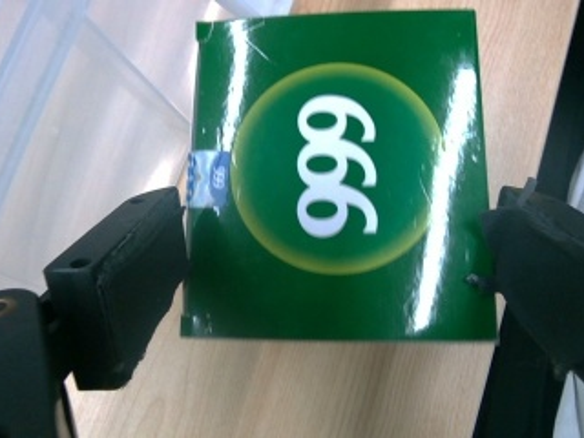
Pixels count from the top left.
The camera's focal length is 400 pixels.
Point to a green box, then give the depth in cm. column 338, row 172, 11 cm
